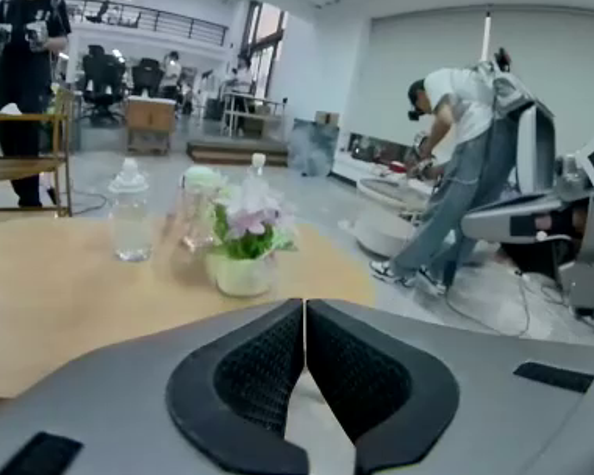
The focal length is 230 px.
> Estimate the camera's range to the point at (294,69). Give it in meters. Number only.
3.73
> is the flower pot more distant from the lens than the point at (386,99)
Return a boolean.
false
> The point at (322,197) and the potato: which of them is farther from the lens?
not found
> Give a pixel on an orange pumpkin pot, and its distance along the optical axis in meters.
no orange pumpkin pot in view
